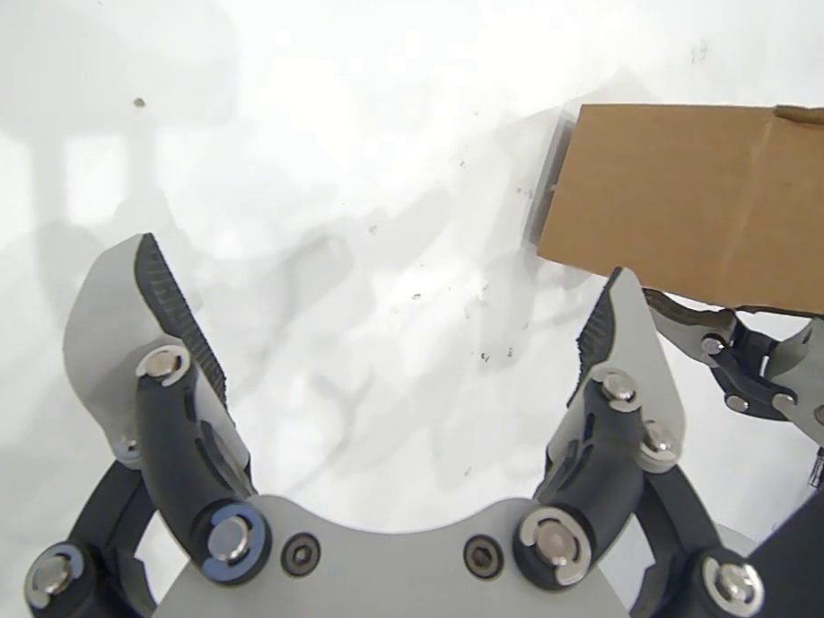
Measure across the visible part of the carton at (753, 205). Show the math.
True span ≈ 7.8 cm
Edge pixels: (753, 107), (754, 310)
Span in pixels = √((754 − 753)² + (310 − 107)²) = 203 px
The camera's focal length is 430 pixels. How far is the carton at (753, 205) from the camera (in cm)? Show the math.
Distance from the camera = focal length × true span ÷ span in pixels = 430 × 7.8 ÷ 203 = 16.5 cm
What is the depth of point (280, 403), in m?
0.17
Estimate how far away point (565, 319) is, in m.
0.27
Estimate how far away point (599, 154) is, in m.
0.20
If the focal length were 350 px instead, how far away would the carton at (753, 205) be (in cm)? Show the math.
Distance from the camera = focal length × true span ÷ span in pixels = 350 × 7.8 ÷ 203 = 13.4 cm
